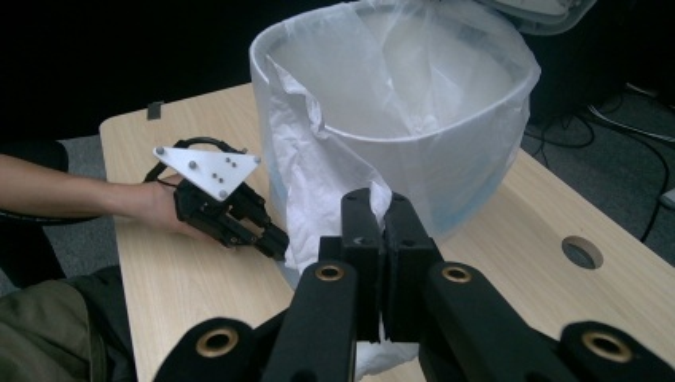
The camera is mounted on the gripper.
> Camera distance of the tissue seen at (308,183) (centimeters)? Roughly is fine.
I'd say 14 centimeters.
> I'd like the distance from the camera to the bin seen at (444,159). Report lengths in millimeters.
Depth: 219 millimeters.
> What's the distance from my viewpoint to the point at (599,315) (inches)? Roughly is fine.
Maybe 15 inches.
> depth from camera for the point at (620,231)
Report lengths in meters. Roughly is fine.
About 0.47 meters from the camera.
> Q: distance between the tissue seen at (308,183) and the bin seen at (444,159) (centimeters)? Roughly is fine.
Best guess: 11 centimeters.
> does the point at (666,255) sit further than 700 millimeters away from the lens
yes
